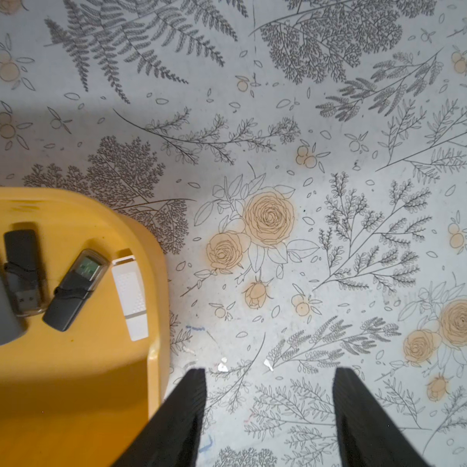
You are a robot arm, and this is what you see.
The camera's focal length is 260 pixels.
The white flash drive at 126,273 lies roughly 5 in from the fingertips.
